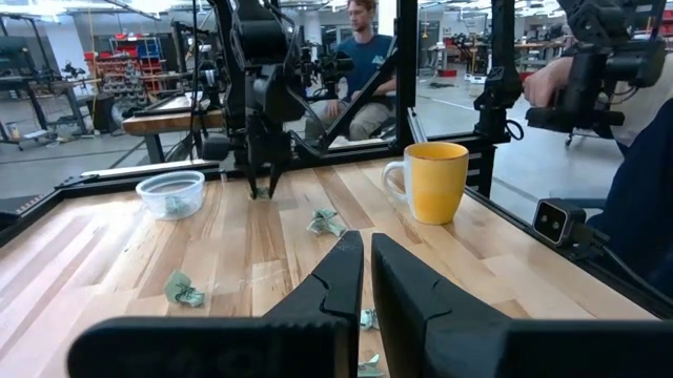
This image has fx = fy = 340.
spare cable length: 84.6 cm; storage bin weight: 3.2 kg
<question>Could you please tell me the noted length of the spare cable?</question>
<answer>84.6 cm</answer>
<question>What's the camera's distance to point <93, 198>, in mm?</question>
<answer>657</answer>
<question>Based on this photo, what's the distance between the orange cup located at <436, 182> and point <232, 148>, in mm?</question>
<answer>312</answer>
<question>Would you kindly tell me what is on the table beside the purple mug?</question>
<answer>The mug is actually yellow and white.</answer>
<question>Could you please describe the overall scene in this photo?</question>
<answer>A wooden tabletop holds a mug, a clear round plastic container and several small crumpled green pieces, with dark gripper jaws in the foreground. Other black robot arms stand around the table, and a person is seated behind it. The background is a large, open workshop-like room with shelves and workbenches.</answer>
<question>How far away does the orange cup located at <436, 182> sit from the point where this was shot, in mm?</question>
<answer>455</answer>
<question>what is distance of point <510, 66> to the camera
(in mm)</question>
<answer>739</answer>
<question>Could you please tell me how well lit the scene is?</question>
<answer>It is brightly lit.</answer>
